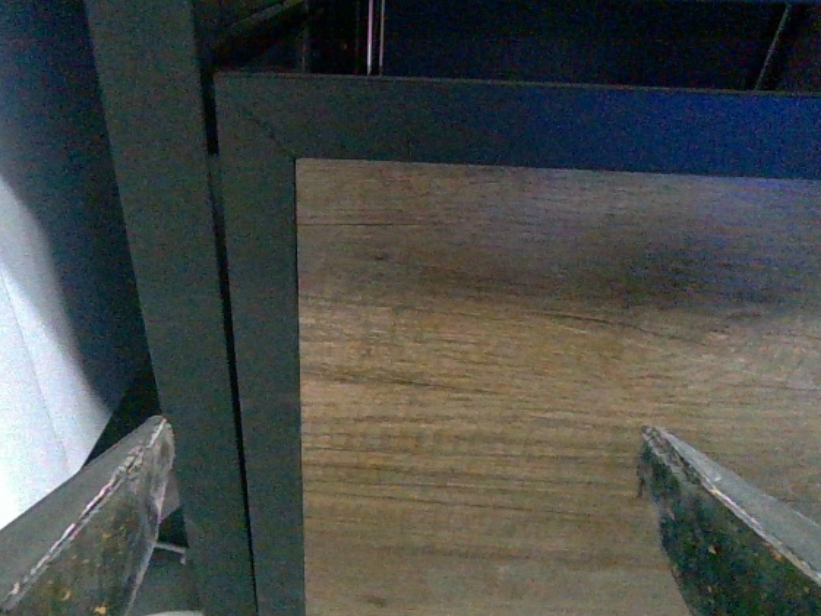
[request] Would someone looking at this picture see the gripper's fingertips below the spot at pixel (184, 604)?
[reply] No.
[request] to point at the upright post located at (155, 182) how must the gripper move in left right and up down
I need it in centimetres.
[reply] 8.0 cm to the left and 0.7 cm up, roughly.
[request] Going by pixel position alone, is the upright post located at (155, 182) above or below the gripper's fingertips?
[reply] The upright post located at (155, 182) appears above the gripper's fingertips in the image.
